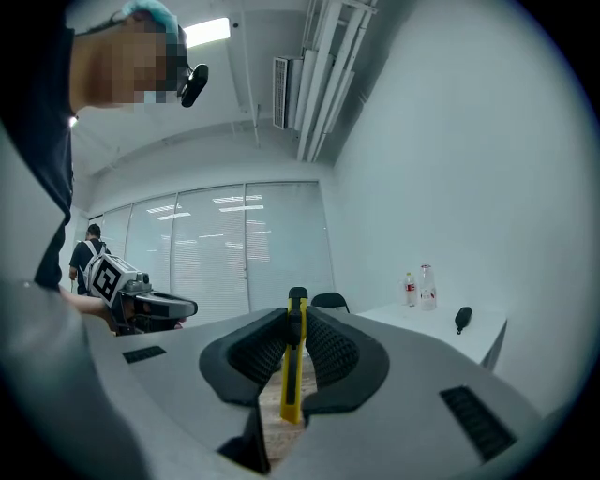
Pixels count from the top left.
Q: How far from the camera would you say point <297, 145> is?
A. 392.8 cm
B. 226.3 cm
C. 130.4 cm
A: B
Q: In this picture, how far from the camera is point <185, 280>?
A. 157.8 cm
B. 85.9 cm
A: A
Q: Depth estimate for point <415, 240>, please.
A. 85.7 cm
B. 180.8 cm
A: A
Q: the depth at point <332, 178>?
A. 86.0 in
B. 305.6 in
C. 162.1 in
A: A
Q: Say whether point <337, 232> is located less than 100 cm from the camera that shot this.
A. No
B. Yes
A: A
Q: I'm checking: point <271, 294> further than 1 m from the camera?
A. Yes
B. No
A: A
